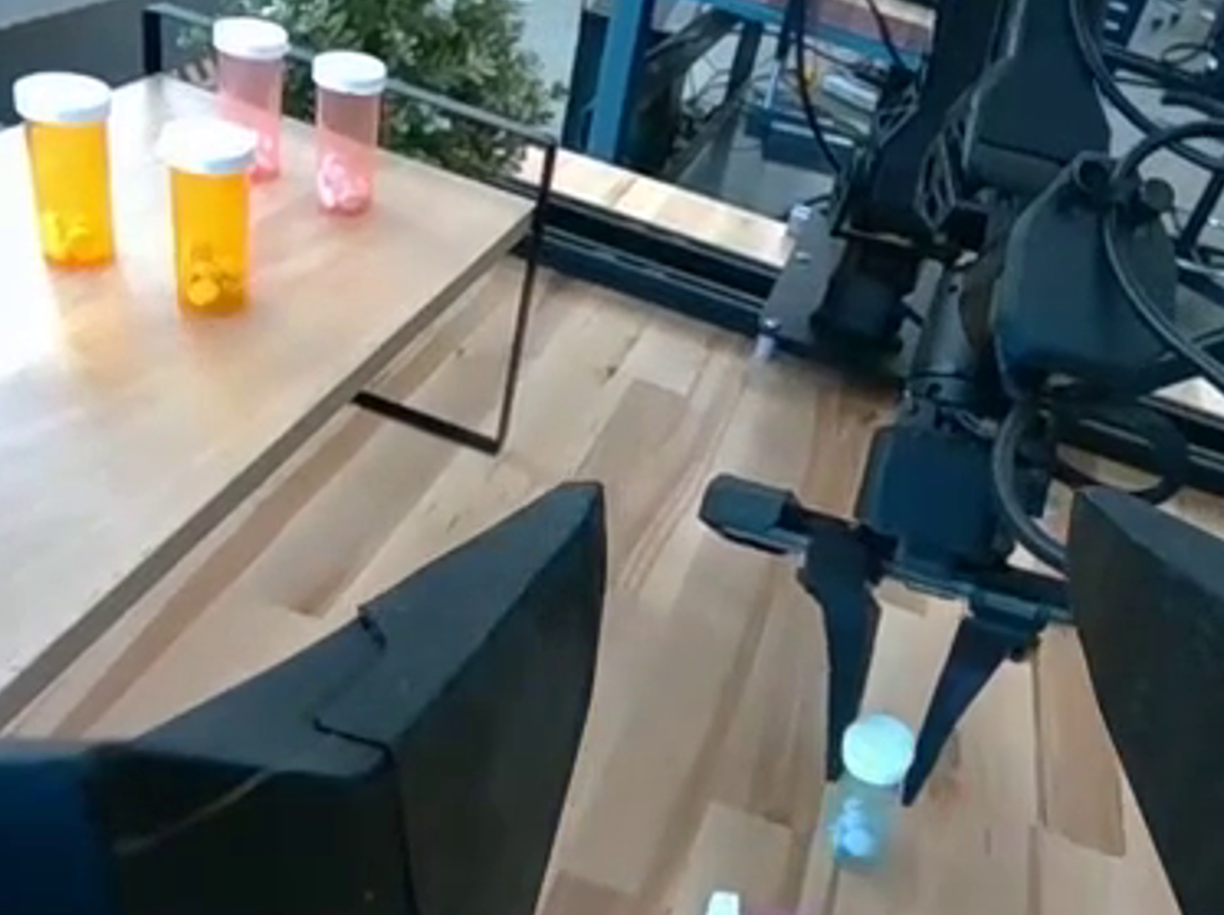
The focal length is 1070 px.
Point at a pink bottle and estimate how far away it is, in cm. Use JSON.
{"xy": [349, 77], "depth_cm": 40.6}
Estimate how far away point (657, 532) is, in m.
0.54
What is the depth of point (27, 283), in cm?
34.7
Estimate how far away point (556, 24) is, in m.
3.49
